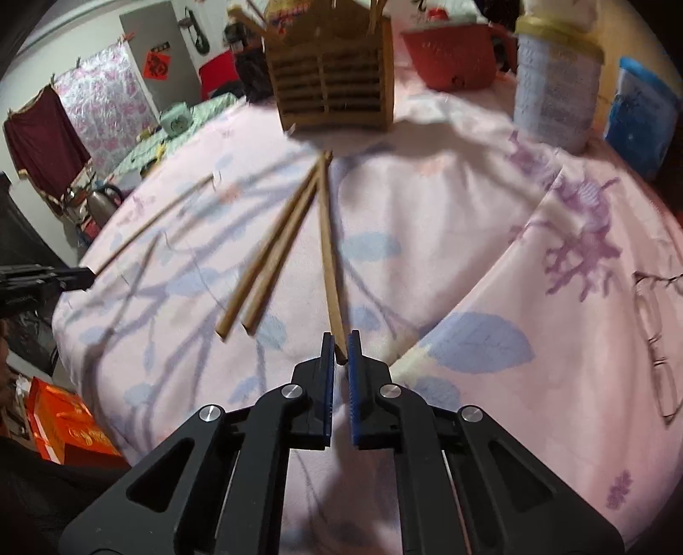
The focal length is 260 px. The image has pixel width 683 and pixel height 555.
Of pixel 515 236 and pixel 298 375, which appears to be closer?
pixel 298 375

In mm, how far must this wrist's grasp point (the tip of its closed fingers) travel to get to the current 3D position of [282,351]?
39

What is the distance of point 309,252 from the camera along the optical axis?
185 millimetres

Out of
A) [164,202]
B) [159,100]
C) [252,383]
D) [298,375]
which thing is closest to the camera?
[298,375]

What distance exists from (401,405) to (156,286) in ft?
0.734

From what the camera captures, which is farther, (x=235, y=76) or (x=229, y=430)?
(x=235, y=76)

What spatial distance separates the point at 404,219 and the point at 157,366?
21.0cm

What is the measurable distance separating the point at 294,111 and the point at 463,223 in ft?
0.830

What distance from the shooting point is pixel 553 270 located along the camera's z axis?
13.9 cm

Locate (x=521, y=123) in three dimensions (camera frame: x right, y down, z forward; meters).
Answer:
(0.247, -0.207, 0.255)

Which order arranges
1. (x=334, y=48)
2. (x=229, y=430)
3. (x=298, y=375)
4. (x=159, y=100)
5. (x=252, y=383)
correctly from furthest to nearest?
(x=159, y=100) > (x=334, y=48) > (x=252, y=383) > (x=298, y=375) > (x=229, y=430)

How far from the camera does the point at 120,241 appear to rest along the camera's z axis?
25.9 centimetres

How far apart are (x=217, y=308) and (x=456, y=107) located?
40.1 cm

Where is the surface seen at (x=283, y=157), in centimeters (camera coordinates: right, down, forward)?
(-6.7, -13.3, 27.7)

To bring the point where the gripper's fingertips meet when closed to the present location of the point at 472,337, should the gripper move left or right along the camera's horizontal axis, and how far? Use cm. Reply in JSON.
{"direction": "right", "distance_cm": 7.0}

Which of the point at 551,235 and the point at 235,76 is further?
the point at 235,76

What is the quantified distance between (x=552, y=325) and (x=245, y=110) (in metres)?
0.620

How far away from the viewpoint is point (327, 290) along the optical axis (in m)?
0.161

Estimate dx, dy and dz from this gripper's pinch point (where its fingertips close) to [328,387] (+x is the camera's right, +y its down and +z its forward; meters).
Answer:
(-0.006, 0.004, -0.042)

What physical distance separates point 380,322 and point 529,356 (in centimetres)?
9.0

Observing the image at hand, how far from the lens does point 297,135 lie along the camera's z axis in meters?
0.310

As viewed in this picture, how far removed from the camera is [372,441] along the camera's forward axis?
6.7 centimetres

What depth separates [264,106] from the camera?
1.480 feet

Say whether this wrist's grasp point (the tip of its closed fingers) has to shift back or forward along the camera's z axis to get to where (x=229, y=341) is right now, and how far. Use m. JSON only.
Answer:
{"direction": "forward", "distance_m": 0.023}

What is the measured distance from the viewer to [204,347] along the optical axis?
0.151m

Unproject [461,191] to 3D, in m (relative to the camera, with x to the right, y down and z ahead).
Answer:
(0.100, -0.069, 0.197)

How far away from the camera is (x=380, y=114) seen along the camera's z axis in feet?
0.852
